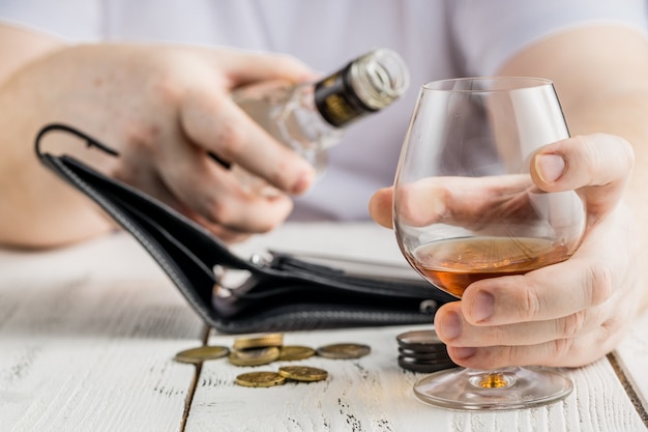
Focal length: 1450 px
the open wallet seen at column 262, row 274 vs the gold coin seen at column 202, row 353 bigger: The open wallet
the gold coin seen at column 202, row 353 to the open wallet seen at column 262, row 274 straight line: 2.1 inches
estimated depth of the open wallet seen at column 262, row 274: 23.9 inches
